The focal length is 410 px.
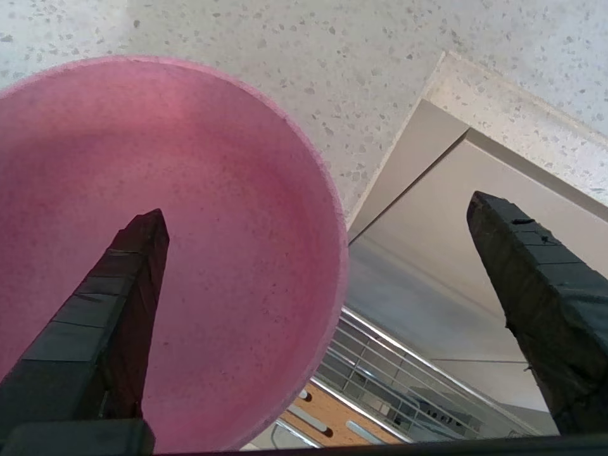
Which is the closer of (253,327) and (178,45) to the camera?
(253,327)

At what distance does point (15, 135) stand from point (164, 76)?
0.055 m

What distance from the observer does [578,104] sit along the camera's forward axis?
245 mm

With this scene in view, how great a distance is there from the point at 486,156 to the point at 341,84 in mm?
124

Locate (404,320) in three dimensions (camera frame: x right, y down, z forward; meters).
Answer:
(0.165, 0.154, 0.684)

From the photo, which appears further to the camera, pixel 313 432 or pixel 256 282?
pixel 313 432

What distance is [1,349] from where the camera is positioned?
0.425ft

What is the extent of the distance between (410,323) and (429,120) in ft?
1.540

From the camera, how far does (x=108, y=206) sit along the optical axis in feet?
0.546

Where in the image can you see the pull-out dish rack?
[391,392]

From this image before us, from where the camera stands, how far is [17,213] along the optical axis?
14.5cm

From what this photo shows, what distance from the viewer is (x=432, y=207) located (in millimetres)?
363

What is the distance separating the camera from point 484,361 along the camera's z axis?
644mm

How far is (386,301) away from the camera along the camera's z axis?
0.649 meters

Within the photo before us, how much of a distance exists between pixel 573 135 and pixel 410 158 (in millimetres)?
109

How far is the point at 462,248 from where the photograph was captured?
39.7cm

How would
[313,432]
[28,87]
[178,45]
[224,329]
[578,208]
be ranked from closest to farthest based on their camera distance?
[28,87] → [224,329] → [178,45] → [578,208] → [313,432]

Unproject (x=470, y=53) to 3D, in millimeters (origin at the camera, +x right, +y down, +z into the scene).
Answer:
(98, -103, 246)

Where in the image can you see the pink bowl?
(106,240)
